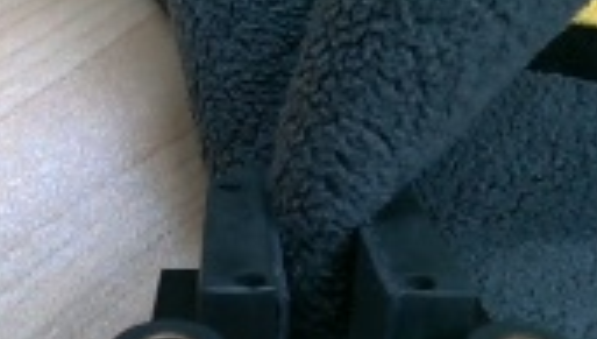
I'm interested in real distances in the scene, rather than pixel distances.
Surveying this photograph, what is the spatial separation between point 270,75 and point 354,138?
24 millimetres

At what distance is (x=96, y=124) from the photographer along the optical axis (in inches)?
4.99

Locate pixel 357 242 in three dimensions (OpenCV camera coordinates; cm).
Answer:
(0.7, 0.9, 8.9)

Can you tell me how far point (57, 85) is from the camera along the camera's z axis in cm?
12.8

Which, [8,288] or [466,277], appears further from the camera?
[8,288]

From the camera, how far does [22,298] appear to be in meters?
0.109

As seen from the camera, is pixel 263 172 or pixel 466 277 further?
pixel 263 172

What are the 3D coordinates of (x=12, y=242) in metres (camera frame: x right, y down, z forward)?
(-0.044, 0.011, 0.113)

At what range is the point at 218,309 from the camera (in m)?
0.075

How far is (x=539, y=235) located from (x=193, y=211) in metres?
0.058

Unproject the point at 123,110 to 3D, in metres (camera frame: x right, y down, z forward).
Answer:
(-0.030, -0.010, 0.130)

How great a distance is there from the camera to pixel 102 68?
0.132 meters

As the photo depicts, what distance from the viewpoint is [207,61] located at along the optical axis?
0.110 m

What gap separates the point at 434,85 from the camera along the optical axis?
3.46 inches

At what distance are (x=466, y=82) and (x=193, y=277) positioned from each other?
39 mm

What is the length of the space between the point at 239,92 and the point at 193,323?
0.045 metres

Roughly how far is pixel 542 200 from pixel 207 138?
60mm

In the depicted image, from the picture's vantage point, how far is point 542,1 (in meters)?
0.087

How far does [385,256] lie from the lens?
3.24 inches
